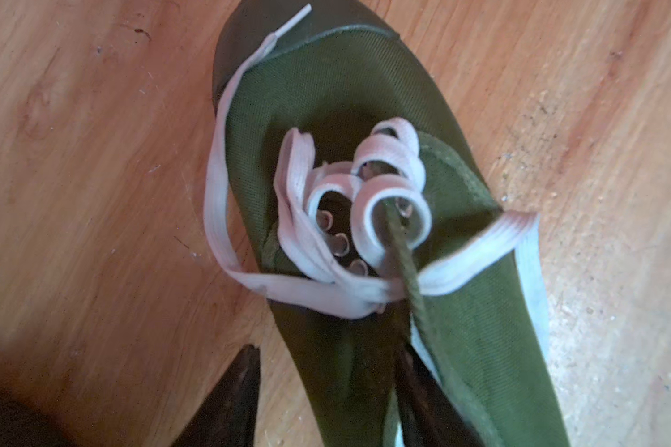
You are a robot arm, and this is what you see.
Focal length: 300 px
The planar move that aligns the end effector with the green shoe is 4 mm right and 74 mm up.
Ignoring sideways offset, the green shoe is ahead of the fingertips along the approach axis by 63 mm.
